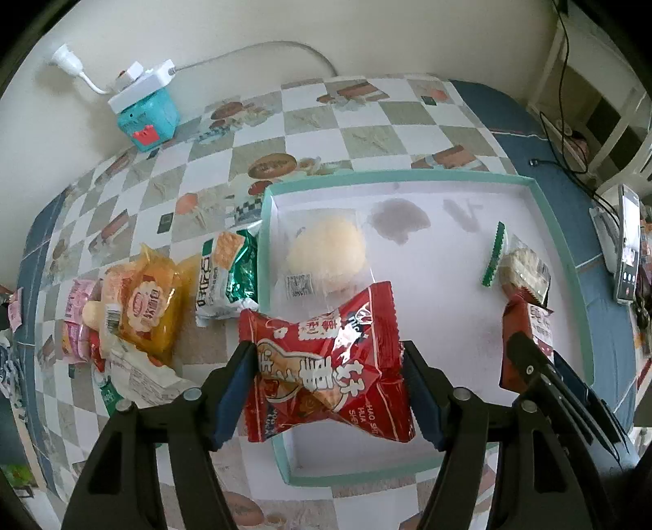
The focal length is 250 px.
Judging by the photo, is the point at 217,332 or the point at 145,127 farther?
the point at 145,127

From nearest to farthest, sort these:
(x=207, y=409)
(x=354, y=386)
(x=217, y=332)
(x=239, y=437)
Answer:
1. (x=207, y=409)
2. (x=354, y=386)
3. (x=239, y=437)
4. (x=217, y=332)

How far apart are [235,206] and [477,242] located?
0.779 feet

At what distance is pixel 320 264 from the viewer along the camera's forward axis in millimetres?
157

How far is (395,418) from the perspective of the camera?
88mm

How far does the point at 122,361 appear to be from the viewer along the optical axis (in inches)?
5.29

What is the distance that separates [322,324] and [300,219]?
0.450ft

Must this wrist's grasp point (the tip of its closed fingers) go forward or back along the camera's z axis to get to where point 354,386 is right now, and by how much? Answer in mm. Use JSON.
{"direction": "back", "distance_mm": 38}

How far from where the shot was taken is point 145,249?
185mm

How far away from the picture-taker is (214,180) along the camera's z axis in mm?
248

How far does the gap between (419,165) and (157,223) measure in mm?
299

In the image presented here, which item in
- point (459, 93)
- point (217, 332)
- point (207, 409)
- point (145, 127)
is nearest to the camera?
point (207, 409)

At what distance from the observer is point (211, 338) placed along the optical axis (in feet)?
0.62

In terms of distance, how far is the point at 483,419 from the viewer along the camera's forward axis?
0.06 m

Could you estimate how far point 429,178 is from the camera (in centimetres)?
20.5

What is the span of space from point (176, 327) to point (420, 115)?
37.8 centimetres

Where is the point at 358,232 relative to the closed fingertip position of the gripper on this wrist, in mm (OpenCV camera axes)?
(24, -68, 42)

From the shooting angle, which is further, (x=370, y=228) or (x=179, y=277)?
(x=370, y=228)

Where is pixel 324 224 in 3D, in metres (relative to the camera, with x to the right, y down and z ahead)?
(0.000, -0.039, 0.171)

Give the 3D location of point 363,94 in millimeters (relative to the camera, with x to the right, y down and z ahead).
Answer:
(56, -271, 288)

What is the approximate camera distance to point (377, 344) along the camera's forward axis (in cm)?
9.9

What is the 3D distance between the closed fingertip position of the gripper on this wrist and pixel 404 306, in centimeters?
8.5

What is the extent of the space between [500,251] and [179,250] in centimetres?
30.5

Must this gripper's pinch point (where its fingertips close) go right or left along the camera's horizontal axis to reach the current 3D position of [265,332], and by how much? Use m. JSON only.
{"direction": "left", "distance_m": 0.025}

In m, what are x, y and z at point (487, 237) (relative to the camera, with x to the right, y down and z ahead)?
(0.156, -0.042, 0.202)

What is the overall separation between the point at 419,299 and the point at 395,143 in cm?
18.3

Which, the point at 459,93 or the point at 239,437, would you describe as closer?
the point at 239,437
